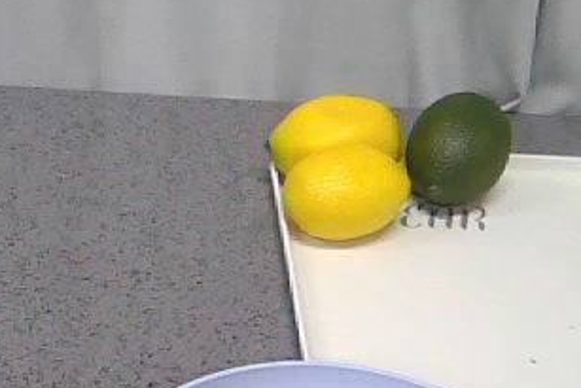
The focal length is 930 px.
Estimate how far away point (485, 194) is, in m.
0.644
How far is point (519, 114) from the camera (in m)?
0.761
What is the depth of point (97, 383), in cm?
47.3
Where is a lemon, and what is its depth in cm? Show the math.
Position in the image: (345, 192)
Edge pixels: (282, 192), (409, 192)
Span in pixels = 409 - 282 = 127 px
Physical span ~ 7.8 cm
Distance from the camera = focal length * physical span / span in pixels = 930 * 7.8 / 127 = 57.1 cm
